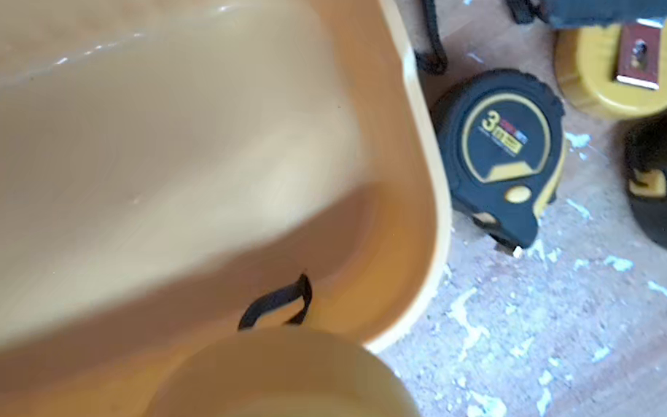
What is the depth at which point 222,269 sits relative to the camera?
0.234 meters

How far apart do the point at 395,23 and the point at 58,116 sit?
0.158m

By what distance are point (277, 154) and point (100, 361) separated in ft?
0.412

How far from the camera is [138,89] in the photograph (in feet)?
0.738

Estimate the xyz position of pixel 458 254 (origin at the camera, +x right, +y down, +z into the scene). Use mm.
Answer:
(62, 22, 255)

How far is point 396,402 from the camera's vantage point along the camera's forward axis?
8.2 cm

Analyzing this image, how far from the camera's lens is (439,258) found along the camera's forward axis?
185 millimetres

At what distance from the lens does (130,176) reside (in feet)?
0.738

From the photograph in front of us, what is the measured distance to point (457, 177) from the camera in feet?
0.719

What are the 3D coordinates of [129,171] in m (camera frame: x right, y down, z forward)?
(-0.098, -0.017, 0.225)

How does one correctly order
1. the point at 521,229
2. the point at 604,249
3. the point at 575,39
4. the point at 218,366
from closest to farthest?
1. the point at 218,366
2. the point at 521,229
3. the point at 575,39
4. the point at 604,249

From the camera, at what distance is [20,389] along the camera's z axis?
0.217 meters

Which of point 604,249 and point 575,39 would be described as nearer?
point 575,39

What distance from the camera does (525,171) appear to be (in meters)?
0.223

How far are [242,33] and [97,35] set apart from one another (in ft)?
0.222

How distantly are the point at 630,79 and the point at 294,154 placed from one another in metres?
0.162

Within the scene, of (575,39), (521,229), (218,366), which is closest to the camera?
(218,366)

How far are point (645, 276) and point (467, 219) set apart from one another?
10.0 centimetres

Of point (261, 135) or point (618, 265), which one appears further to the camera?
point (618, 265)

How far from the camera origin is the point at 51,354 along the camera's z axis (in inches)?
8.64

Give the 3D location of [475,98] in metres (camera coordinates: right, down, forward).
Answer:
(0.060, -0.045, 0.219)

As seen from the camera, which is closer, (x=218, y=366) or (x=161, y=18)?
(x=218, y=366)

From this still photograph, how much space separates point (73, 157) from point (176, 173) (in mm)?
48
